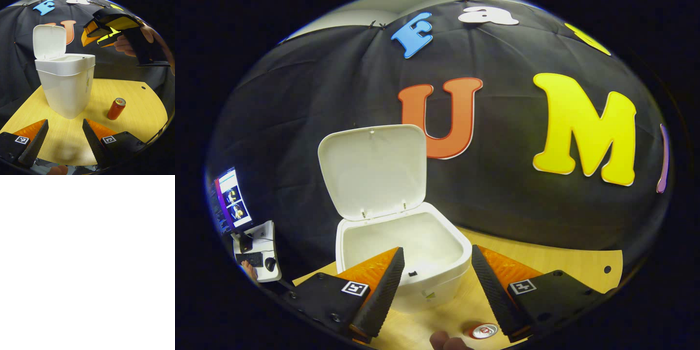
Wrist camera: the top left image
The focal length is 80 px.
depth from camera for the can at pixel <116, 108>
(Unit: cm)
30.0 centimetres

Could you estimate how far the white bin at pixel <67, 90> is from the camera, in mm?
220 millimetres

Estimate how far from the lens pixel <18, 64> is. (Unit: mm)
470 millimetres

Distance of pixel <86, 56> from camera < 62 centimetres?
Yes

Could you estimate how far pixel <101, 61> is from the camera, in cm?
57.5 centimetres

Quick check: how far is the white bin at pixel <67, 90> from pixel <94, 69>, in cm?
46.0 centimetres

